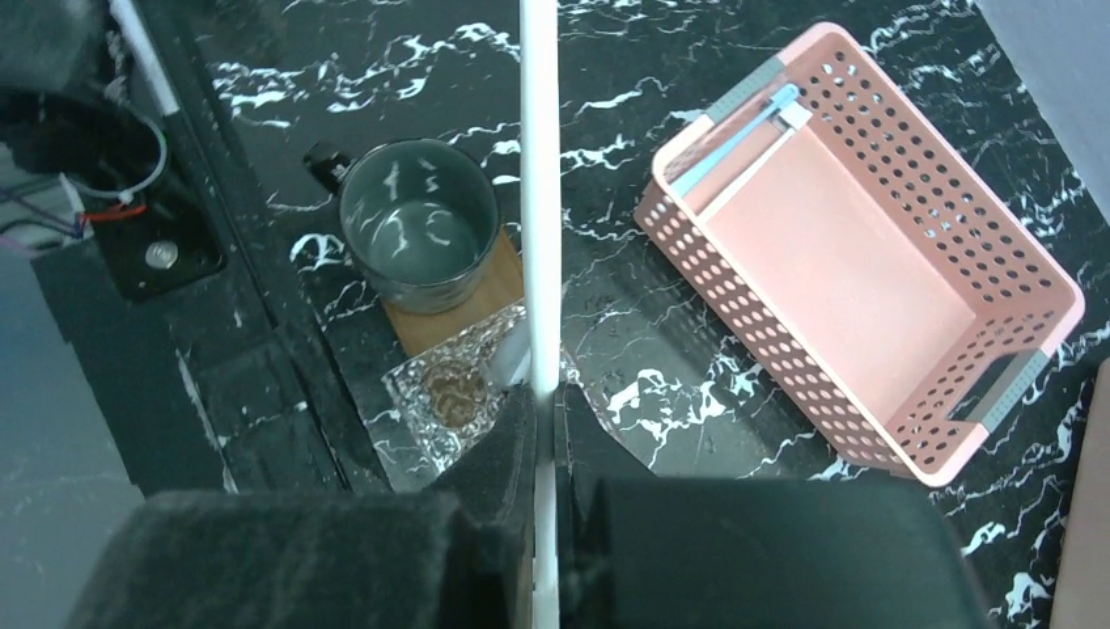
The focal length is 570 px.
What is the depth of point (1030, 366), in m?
0.40
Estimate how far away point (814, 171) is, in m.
0.50
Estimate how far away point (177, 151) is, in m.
0.42
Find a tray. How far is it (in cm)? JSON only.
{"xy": [826, 222], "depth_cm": 49.0}
